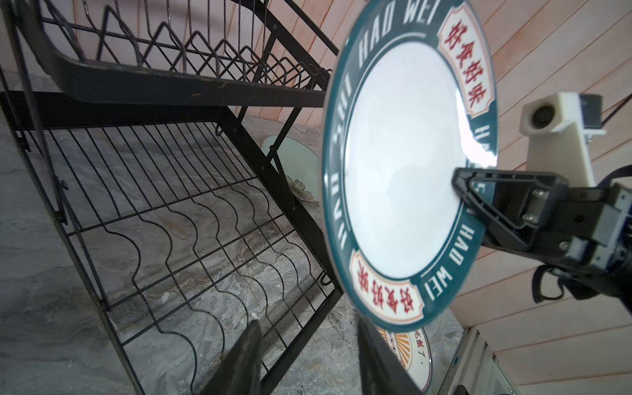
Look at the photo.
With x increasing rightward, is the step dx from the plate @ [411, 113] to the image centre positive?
no
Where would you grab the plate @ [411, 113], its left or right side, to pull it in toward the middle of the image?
left
